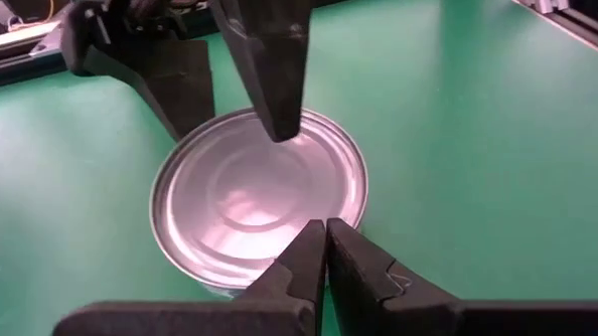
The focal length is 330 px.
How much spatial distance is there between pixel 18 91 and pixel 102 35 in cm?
19.5

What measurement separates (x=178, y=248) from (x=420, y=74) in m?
0.163

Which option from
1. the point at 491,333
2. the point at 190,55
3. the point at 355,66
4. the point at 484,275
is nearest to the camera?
the point at 491,333

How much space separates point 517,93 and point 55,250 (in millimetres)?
244

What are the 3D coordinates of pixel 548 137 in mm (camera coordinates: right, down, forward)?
(113, -14, 147)

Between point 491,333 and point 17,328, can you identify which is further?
point 17,328

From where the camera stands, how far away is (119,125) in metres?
0.214

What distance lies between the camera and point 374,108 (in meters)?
0.181

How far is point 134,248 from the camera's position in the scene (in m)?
0.147

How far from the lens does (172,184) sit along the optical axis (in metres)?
0.119

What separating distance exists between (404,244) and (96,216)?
0.489 ft

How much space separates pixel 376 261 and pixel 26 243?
177mm

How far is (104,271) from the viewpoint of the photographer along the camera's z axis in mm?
142

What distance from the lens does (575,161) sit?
0.137 meters

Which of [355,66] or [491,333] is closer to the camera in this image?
[491,333]

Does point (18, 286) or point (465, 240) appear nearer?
point (465, 240)

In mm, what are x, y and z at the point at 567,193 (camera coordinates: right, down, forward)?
(106, 10, 128)

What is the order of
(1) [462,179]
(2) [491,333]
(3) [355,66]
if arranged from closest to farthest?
(2) [491,333], (1) [462,179], (3) [355,66]

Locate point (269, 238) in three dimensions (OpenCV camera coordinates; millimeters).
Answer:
(-10, 24, 108)

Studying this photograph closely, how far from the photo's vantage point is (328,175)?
11.8 cm

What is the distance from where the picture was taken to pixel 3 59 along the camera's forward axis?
310 mm

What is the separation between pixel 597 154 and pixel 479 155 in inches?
1.79

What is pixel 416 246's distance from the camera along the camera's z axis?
0.124 meters
